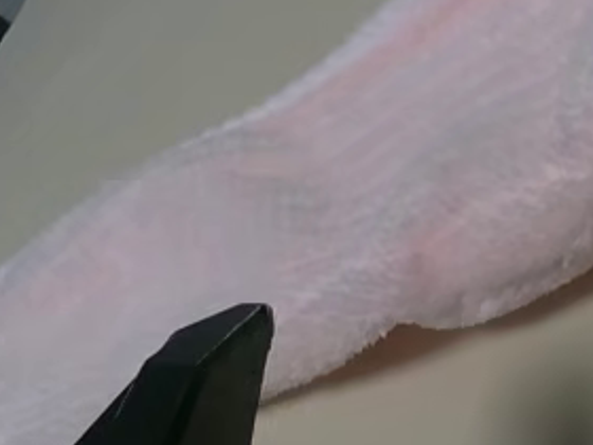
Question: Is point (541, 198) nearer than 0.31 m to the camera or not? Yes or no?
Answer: Yes.

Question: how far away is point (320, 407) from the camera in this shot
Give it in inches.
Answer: The depth is 7.8 in.

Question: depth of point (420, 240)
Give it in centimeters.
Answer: Looks like 15.6 cm.

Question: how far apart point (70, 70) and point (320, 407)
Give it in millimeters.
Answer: Somewhere around 489 mm.

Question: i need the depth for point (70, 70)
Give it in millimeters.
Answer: It's about 631 mm away.

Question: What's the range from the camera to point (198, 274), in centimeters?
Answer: 24.2 cm.

